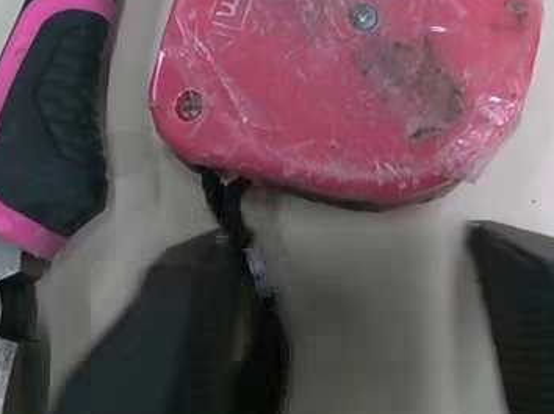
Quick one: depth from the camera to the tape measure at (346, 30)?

around 0.094 meters

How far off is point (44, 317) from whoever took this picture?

around 0.102 meters

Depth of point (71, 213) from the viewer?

around 0.098 meters

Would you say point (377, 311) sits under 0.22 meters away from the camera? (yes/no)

yes

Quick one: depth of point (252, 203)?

around 0.104 meters

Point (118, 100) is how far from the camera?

around 0.108 meters

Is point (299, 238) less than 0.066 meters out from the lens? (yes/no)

no

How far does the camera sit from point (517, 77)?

around 0.093 meters

